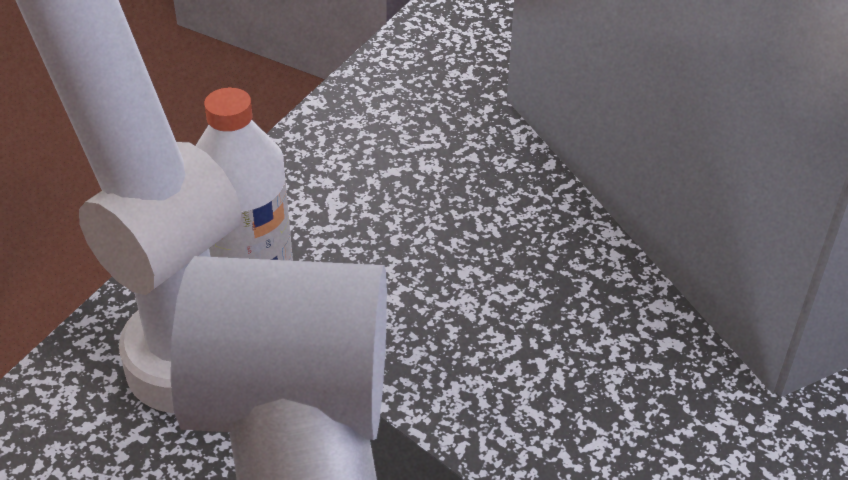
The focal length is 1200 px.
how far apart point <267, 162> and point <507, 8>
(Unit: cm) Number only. 44.5
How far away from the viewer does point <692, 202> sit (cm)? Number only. 84.7
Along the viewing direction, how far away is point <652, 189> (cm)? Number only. 89.0
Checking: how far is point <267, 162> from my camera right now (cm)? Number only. 80.6
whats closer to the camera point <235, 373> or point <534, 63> point <235, 373>
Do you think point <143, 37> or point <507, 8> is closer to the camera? point <507, 8>
